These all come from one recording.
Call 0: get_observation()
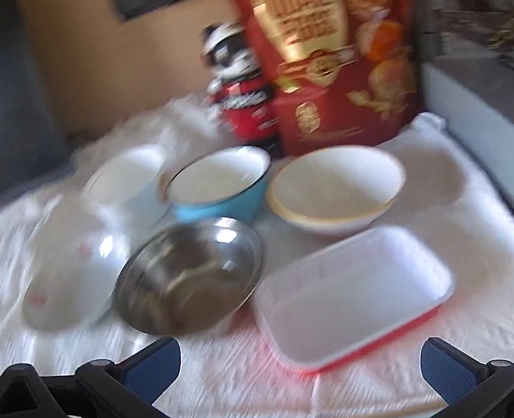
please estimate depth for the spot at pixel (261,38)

I'd estimate 0.487 metres.

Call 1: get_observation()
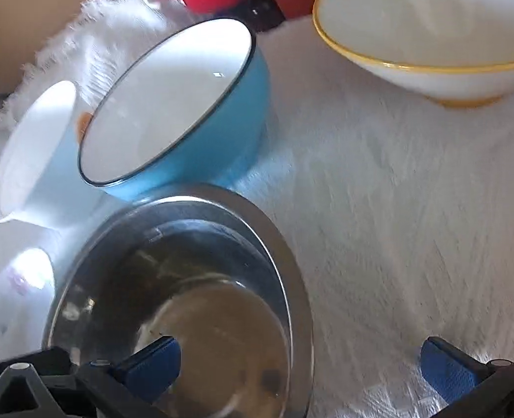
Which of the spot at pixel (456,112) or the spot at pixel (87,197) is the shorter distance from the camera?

The spot at pixel (456,112), it seems.

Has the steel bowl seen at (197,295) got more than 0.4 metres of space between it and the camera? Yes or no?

no

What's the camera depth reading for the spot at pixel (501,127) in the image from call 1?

Approximately 0.166 metres.

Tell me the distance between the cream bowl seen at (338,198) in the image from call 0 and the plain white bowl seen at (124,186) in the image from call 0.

They're about 0.359 metres apart.

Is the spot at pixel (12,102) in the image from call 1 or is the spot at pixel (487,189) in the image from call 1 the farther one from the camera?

The spot at pixel (12,102) in the image from call 1 sits farther back.

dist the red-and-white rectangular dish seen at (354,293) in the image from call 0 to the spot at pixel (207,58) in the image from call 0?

I'd say 0.406 metres.

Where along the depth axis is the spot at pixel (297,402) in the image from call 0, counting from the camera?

0.273 metres, roughly.

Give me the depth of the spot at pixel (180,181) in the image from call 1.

The depth is 0.184 metres.

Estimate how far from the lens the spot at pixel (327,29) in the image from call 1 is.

It's about 0.179 metres away.

